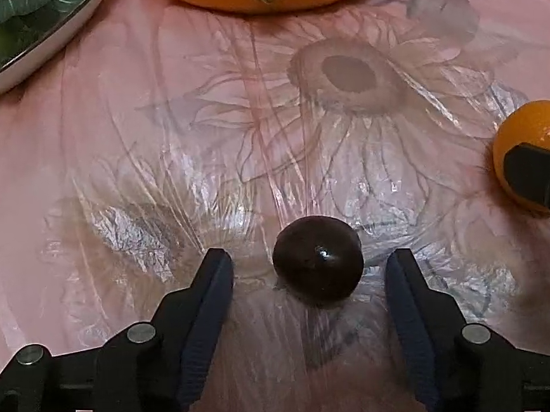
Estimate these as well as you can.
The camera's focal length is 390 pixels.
To grasp the dark round fruit at (316,255), the gripper must open about 25 mm.
Measured in 3D, the distance from the dark round fruit at (316,255) to the pink plastic sheet at (44,215) is 97 mm.
